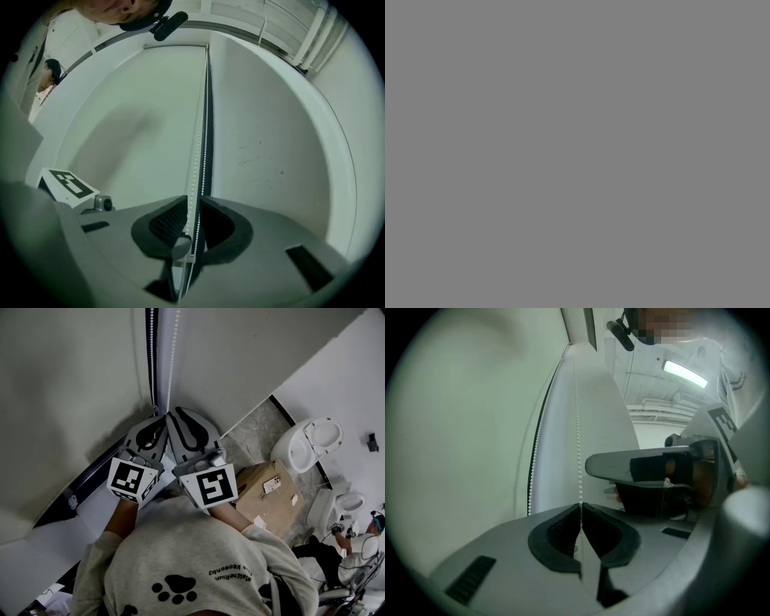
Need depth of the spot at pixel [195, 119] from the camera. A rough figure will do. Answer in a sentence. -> By my estimate, the spot at pixel [195, 119] is 26cm from the camera.
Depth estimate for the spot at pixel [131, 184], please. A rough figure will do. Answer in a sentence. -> In this image, the depth of the spot at pixel [131, 184] is roughly 19cm.
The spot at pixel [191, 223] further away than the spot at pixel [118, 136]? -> No
